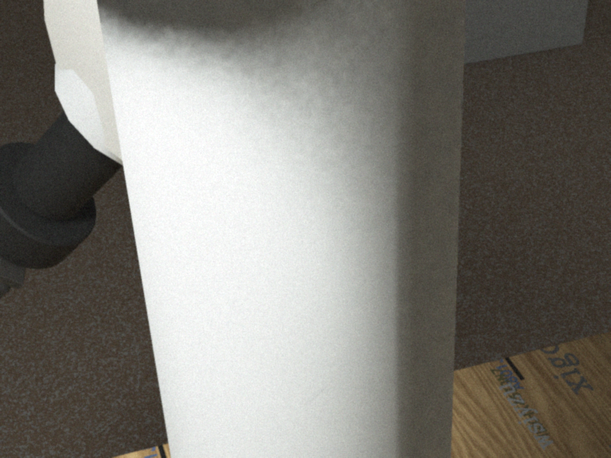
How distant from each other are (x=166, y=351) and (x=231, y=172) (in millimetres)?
65

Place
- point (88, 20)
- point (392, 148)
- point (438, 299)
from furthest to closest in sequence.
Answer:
point (88, 20) > point (438, 299) > point (392, 148)

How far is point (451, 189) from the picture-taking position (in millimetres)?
244

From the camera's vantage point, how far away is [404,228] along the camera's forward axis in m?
0.228

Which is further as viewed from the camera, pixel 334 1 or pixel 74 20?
pixel 74 20

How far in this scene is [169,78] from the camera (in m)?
0.208

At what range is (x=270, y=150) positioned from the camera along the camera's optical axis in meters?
0.209

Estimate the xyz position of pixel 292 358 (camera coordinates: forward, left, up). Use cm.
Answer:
(23.7, 0.3, -2.9)

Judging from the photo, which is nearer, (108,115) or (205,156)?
(205,156)

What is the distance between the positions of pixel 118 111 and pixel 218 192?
32mm

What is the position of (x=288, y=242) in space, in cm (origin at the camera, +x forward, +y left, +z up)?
(22.1, 0.4, -0.3)

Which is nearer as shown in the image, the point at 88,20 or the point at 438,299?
the point at 438,299

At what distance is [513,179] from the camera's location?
244.4 centimetres

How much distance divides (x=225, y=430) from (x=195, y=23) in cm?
10.6

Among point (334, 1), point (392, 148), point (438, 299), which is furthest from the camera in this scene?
point (438, 299)

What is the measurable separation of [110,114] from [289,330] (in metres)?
0.282

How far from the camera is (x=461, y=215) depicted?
91.39 inches

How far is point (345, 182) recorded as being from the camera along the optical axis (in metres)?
0.215

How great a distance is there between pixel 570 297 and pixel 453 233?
189.0 cm

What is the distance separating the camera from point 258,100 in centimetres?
20.3

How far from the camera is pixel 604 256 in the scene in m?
2.185

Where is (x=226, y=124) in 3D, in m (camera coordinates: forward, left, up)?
(0.207, 0.016, 0.021)

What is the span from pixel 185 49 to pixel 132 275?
78.34 inches
